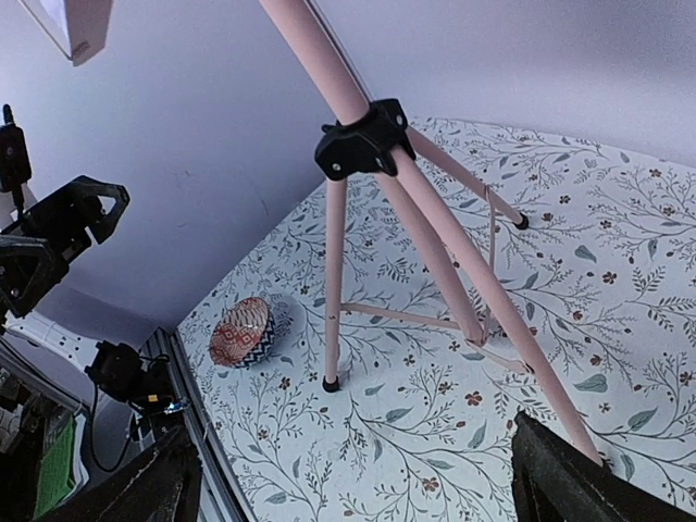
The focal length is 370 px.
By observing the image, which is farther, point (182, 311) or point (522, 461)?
point (182, 311)

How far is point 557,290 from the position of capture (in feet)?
1.206

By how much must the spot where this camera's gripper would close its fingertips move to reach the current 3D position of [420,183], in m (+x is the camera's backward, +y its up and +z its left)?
(-0.093, 0.091, -0.035)

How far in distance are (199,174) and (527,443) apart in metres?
0.768

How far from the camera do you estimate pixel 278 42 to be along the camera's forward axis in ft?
2.332

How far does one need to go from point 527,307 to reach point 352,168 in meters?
0.279

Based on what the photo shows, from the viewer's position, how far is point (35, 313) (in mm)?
473

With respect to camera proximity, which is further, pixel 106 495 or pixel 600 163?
pixel 600 163

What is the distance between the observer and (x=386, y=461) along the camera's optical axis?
341 mm

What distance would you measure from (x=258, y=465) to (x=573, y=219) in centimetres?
50.7

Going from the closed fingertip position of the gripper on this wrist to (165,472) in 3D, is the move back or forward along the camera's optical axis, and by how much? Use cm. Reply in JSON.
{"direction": "back", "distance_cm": 1.9}

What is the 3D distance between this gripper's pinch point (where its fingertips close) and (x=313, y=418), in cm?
36.0

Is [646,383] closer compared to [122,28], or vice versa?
[646,383]

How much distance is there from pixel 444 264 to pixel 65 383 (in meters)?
0.872

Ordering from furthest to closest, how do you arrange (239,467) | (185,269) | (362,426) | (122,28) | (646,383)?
(185,269) > (122,28) > (239,467) > (362,426) > (646,383)

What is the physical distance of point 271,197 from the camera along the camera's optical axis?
2.740 feet

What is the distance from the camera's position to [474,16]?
0.474 m

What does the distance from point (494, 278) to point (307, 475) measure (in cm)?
32.0

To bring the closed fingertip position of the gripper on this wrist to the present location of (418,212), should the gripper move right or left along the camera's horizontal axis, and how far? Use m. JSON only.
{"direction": "right", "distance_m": 0.043}

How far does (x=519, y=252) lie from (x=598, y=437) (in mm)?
244

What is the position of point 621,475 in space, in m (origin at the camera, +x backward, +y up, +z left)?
(-0.216, -0.183, -0.229)

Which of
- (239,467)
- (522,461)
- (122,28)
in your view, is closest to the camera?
(522,461)

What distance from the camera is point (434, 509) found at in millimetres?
284

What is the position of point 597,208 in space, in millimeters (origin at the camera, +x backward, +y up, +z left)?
(-401, 65, -319)

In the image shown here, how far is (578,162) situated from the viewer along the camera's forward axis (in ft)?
1.526

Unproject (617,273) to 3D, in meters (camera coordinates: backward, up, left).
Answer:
(-0.336, -0.016, -0.296)

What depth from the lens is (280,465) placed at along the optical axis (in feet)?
1.294
